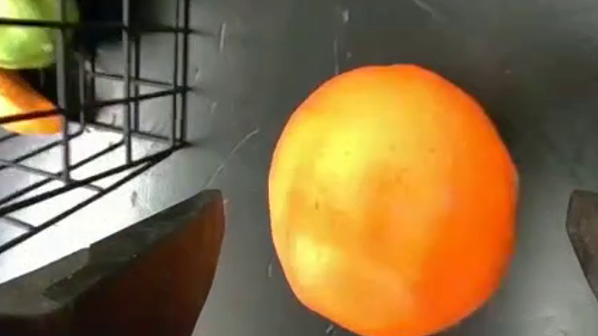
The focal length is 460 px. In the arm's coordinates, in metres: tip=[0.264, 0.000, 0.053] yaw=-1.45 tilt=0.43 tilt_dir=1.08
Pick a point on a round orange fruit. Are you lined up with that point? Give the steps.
Round orange fruit: pixel (382, 182)
Where the gripper would land: (399, 209)
Error right in the picture ≈ -0.001 m
Error up in the picture ≈ 0.009 m
Picture right, in the arm's axes = (cos(yaw), sin(yaw)) = (cos(-1.45), sin(-1.45)) = (0.121, -0.993)
Picture up, in the arm's axes = (-sin(yaw), cos(yaw)) = (0.993, 0.121)
Move = error right × picture right + error up × picture up = -0.001 × (0.121, -0.993) + 0.009 × (0.993, 0.121) = (0.009, 0.002) m
Goal = tip + move = (0.264, 0.000) + (0.009, 0.002) = (0.273, 0.002) m
Distance to move = √(0.009² + 0.002²) = 0.009 m
Lined up (within 0.02 m)? 0.009 < 0.02, so yes
